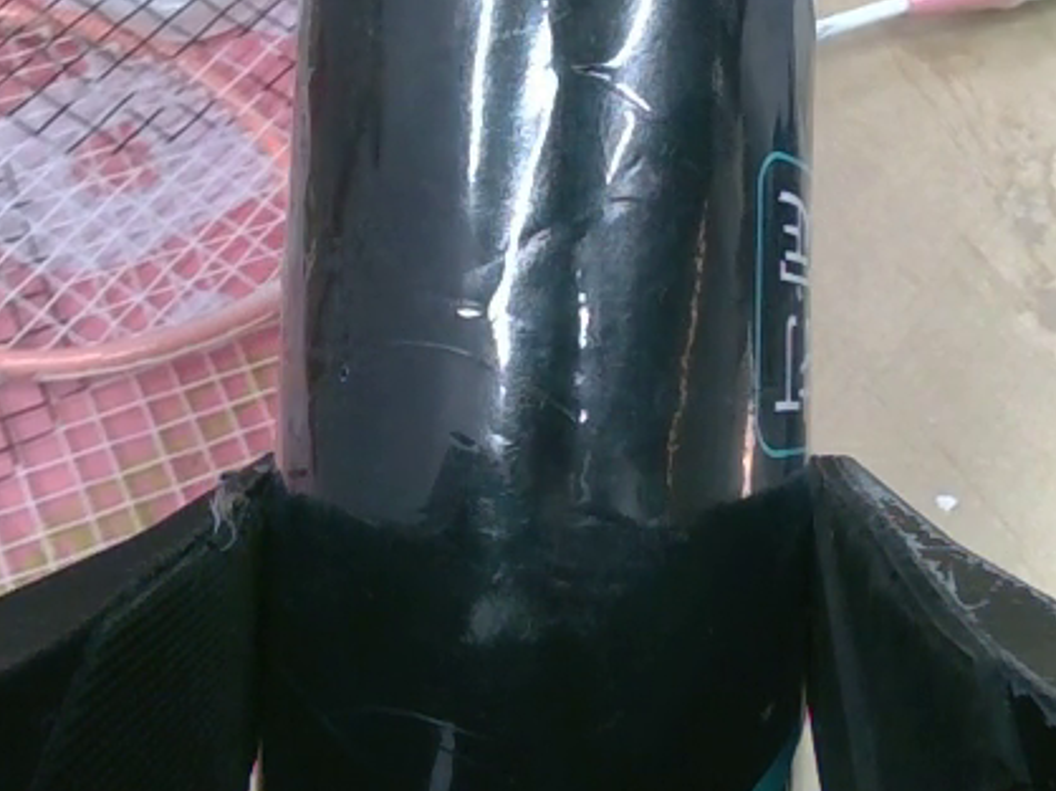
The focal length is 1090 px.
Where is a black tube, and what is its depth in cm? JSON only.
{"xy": [534, 630], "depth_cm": 10.5}
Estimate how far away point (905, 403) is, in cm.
31.9
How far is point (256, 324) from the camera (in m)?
0.278
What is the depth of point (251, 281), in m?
0.290
